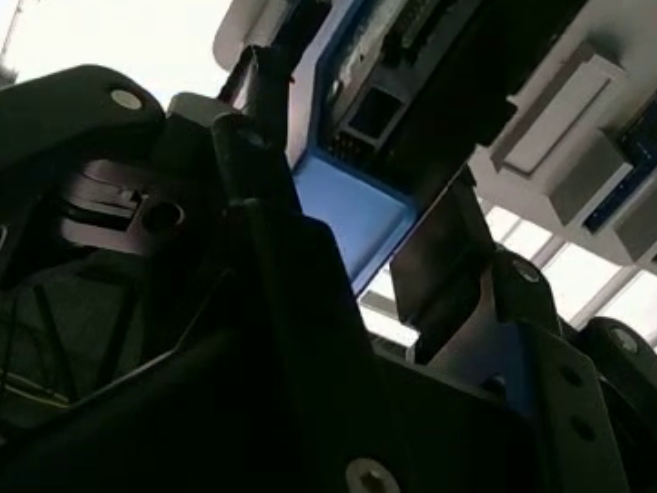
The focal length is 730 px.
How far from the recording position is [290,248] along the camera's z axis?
0.088 m

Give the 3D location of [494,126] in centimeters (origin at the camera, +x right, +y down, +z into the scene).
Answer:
(2.6, -1.9, 11.5)

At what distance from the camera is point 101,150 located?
0.095 meters

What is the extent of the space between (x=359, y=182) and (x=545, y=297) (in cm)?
3.5

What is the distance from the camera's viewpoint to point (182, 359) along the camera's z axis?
0.256ft

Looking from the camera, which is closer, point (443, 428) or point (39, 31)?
point (443, 428)

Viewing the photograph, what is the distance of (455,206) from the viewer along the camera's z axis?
135 mm

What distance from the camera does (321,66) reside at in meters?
0.124

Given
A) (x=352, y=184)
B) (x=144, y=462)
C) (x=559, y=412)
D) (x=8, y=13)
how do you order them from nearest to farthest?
(x=144, y=462), (x=559, y=412), (x=352, y=184), (x=8, y=13)

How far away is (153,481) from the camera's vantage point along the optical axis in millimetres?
65

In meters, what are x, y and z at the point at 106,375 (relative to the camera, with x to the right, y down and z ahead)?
(-0.385, 0.222, 1.260)

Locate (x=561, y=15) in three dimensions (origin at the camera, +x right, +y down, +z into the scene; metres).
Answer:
(0.034, -0.034, 0.105)

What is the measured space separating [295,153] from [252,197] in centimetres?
2.5

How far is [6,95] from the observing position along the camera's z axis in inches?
3.58

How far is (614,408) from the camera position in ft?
0.360

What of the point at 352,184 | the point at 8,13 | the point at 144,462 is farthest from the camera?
the point at 8,13

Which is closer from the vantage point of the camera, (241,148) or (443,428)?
(443,428)

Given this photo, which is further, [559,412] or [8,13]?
[8,13]

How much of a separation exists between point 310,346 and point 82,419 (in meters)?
0.023

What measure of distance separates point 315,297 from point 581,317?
11.70 inches

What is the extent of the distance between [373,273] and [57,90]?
5.9 centimetres

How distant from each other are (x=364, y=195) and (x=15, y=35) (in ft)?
0.670

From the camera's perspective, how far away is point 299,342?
0.076 meters
